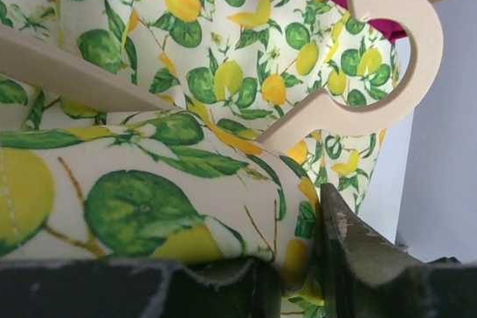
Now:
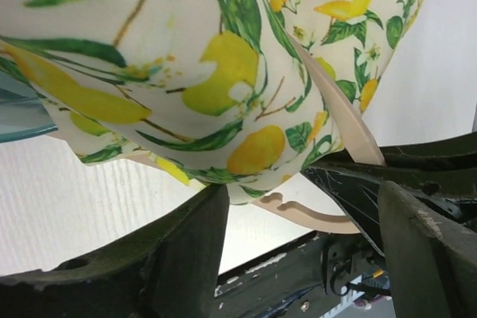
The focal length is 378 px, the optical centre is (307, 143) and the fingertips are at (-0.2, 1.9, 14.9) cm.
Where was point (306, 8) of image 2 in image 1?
[327, 167]
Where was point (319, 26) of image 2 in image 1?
[334, 180]
